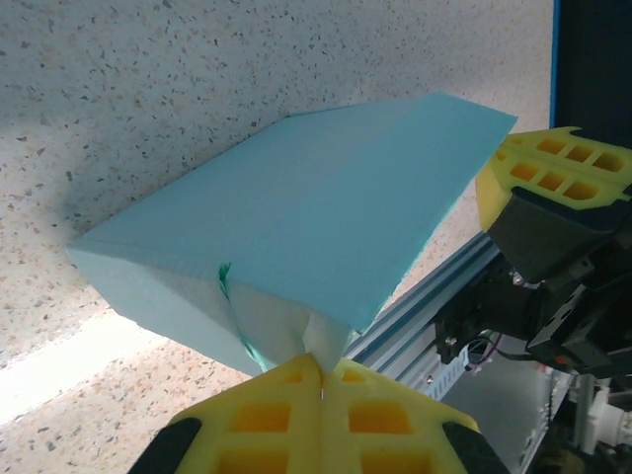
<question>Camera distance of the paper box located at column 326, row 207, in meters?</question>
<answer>0.119 meters</answer>
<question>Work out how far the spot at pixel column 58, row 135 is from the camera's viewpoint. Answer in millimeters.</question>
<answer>166 millimeters</answer>
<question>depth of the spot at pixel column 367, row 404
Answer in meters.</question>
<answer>0.070 meters</answer>
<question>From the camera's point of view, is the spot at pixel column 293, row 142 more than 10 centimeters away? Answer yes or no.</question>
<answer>yes</answer>
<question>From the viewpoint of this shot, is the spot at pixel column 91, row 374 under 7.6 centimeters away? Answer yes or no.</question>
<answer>no</answer>
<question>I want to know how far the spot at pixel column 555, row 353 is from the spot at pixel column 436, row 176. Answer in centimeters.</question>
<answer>10.3 centimeters</answer>
